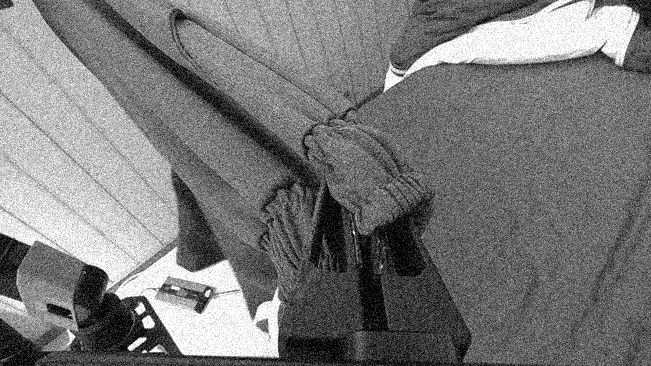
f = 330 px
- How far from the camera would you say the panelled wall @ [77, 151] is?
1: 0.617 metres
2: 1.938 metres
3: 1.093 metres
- 3
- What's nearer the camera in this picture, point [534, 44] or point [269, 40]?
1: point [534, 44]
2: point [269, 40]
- 1
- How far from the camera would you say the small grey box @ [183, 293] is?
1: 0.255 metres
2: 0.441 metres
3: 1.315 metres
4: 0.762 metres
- 3
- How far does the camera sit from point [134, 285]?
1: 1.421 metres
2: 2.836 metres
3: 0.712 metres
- 1
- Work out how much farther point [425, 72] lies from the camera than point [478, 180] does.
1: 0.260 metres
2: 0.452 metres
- 1
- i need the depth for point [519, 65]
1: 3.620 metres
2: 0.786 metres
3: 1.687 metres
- 2
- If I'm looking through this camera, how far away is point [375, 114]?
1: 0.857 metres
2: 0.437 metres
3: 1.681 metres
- 1
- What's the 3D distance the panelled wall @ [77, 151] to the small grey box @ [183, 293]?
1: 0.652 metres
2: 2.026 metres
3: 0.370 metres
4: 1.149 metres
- 1
